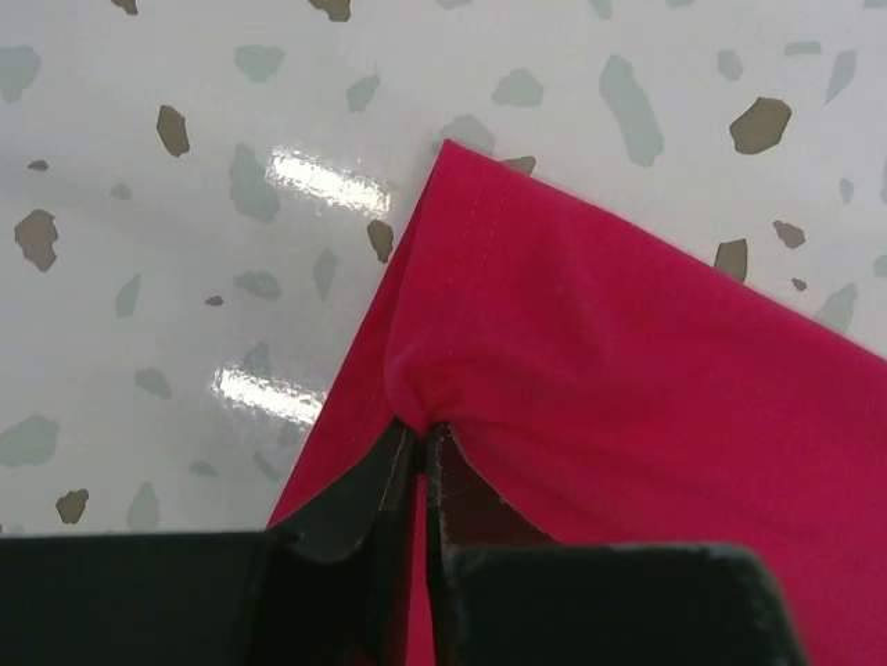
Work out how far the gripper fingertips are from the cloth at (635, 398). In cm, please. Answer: Close to 6.3 centimeters.
